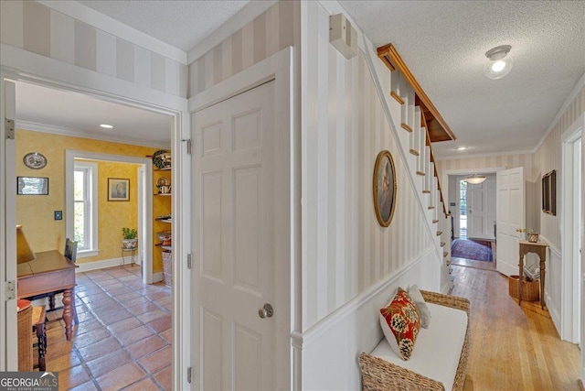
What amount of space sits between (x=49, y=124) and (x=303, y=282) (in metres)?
4.17

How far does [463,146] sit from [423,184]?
2901mm

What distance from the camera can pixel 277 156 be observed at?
1.20m

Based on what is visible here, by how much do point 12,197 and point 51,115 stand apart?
2.70 metres

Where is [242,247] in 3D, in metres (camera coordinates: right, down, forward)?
(-0.27, 0.28, 1.41)

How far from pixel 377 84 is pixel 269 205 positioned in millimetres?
1195

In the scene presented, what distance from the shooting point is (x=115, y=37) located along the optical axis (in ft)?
4.66

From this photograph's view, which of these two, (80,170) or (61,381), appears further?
(80,170)

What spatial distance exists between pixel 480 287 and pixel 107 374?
5.14m

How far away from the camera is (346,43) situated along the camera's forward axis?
1311 mm

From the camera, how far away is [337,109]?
4.50 ft

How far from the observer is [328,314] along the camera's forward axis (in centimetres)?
129

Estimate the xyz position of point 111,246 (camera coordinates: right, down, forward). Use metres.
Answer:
(-3.71, 1.05, 5.44)

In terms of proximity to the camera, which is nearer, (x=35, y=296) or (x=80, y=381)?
(x=80, y=381)

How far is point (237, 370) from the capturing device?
144cm

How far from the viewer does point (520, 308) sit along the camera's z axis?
11.7 feet

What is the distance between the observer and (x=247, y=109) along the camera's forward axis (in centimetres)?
138

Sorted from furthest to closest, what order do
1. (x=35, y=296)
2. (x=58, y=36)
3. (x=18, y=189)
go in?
(x=18, y=189) > (x=35, y=296) > (x=58, y=36)

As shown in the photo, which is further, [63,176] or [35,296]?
[63,176]

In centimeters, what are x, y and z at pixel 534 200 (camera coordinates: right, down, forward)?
(445, 10, 487)

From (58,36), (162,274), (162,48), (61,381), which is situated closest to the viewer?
(58,36)

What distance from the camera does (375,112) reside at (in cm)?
180

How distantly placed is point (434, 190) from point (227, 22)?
2883 millimetres
